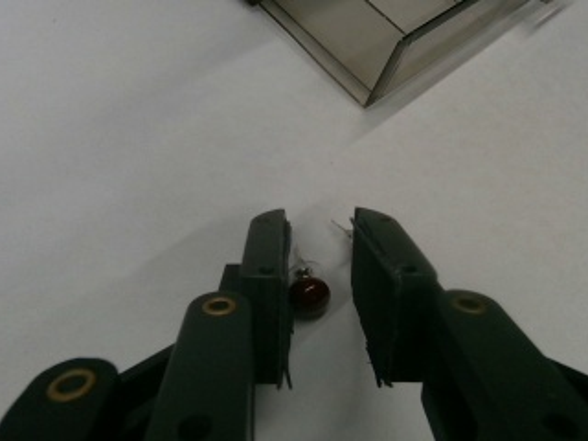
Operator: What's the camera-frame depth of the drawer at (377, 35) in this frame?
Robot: 0.128 m
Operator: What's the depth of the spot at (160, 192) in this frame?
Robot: 0.118 m
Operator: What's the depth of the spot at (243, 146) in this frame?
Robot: 0.130 m
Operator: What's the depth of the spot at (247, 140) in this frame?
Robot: 0.131 m
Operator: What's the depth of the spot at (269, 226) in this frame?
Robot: 0.085 m
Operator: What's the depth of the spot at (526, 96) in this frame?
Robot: 0.160 m
